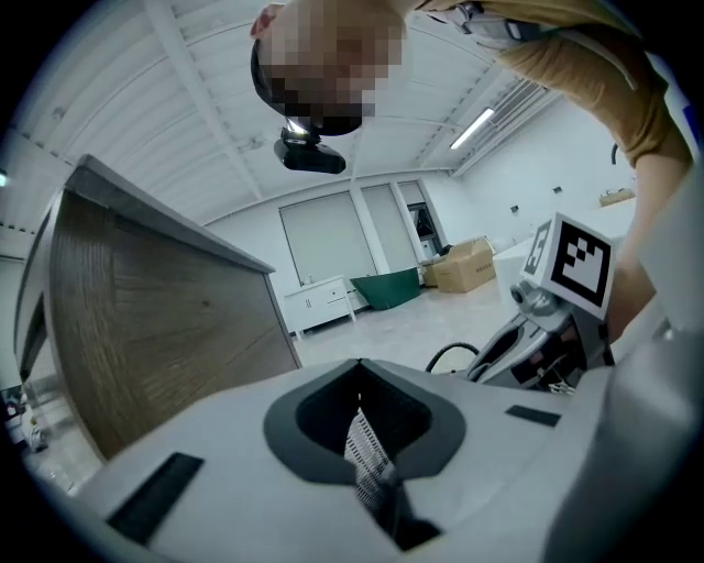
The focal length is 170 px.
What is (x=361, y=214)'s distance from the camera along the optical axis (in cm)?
334.6

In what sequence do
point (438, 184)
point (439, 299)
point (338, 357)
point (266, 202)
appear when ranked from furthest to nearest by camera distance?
1. point (438, 184)
2. point (266, 202)
3. point (439, 299)
4. point (338, 357)

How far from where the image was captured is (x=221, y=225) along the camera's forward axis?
2.792 meters

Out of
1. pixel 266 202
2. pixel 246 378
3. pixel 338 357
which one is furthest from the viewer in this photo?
pixel 266 202

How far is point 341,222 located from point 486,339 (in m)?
3.141

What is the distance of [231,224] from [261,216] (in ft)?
2.153

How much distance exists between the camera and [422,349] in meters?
1.135

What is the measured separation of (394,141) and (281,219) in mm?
2652

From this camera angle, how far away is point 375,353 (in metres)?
1.329

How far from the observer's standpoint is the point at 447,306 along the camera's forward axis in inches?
71.36

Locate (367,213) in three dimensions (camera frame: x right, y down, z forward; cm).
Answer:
(24.9, -138.1, 337.3)

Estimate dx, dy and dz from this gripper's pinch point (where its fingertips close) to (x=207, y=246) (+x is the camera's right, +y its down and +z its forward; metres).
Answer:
(-0.203, -0.096, 0.064)

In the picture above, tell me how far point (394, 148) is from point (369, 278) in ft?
8.687

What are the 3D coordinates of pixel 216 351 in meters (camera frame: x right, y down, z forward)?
(-0.160, 0.083, 0.148)

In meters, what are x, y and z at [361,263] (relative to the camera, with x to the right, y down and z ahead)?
(0.107, -0.325, 3.393)

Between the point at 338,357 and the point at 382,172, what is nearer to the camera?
the point at 338,357

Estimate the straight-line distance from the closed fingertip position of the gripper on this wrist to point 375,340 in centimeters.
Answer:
163.0

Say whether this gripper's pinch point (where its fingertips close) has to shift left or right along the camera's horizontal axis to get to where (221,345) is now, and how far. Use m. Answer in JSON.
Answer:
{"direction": "left", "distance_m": 0.171}

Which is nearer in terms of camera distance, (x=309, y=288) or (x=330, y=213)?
(x=309, y=288)

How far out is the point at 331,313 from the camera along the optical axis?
2.597 meters

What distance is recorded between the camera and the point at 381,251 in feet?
11.069

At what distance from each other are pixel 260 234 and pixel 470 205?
5219 millimetres

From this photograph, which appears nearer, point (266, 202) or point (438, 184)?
point (266, 202)

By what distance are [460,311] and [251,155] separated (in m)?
3.388

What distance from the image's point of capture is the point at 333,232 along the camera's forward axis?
130.32 inches

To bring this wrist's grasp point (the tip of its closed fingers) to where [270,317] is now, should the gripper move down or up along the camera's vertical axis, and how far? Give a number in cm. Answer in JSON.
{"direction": "down", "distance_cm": 3.6}

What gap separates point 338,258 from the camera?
329.8 cm
